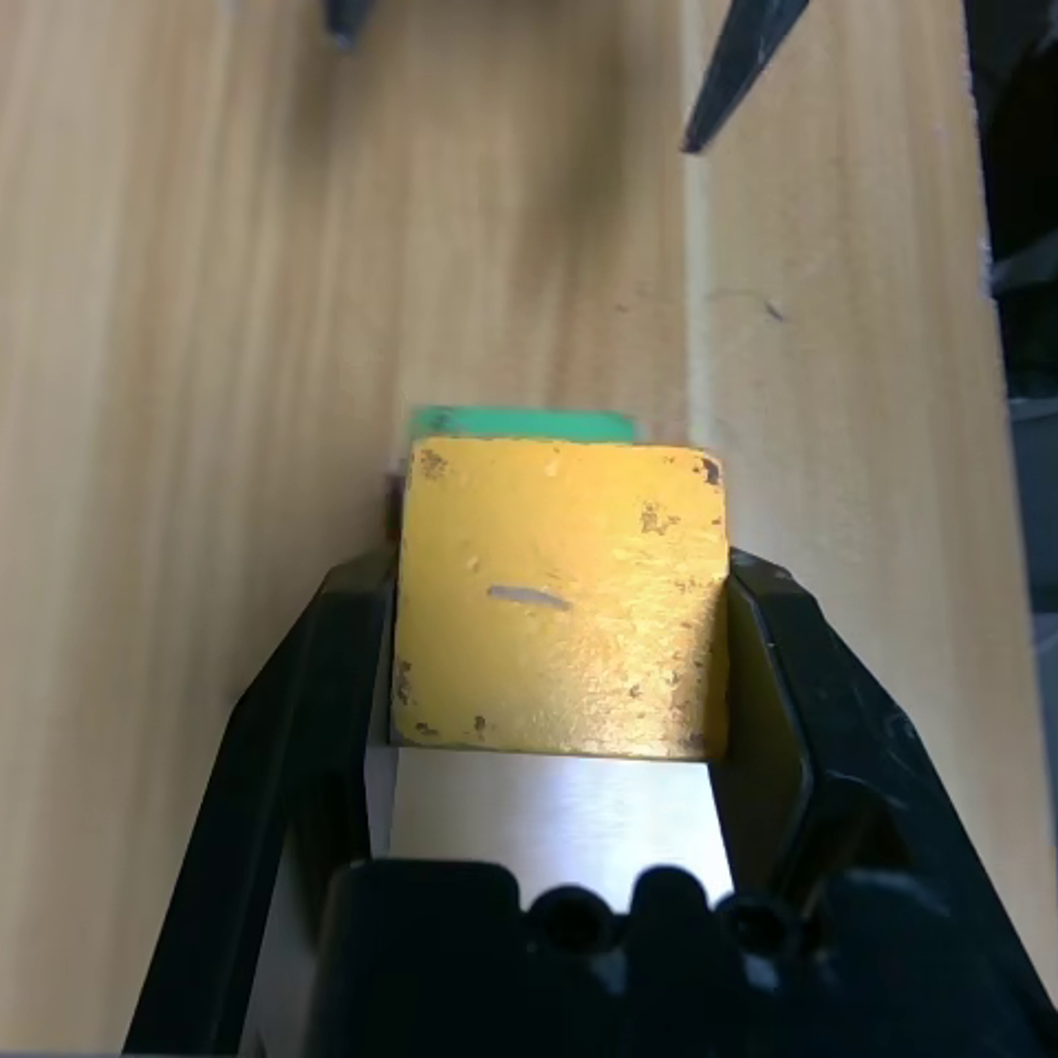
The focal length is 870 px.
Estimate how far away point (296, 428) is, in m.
0.231
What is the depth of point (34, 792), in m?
0.206
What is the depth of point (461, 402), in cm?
23.4
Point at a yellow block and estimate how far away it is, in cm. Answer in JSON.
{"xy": [563, 567], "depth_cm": 10.8}
